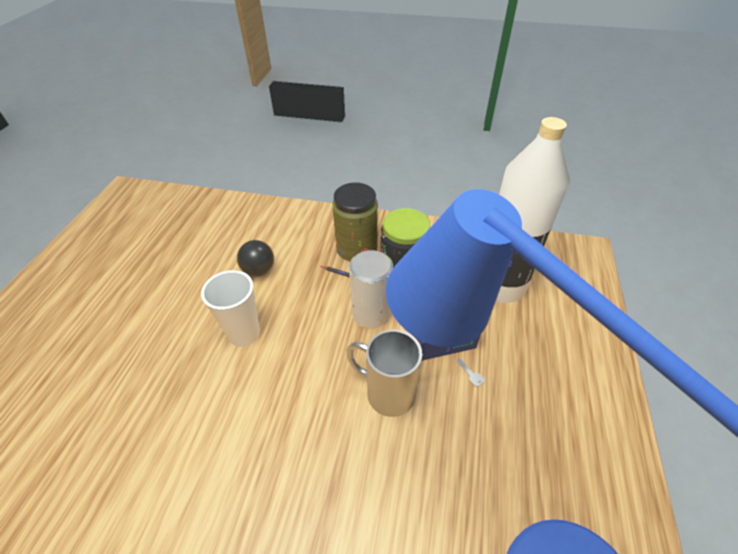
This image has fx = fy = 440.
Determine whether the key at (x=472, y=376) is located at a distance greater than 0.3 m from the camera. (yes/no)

Yes

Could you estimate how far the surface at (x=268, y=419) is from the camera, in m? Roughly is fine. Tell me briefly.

That's 0.62 m.

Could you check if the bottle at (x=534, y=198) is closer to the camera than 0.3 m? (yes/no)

No

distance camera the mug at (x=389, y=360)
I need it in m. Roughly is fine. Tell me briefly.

It's about 0.64 m away.

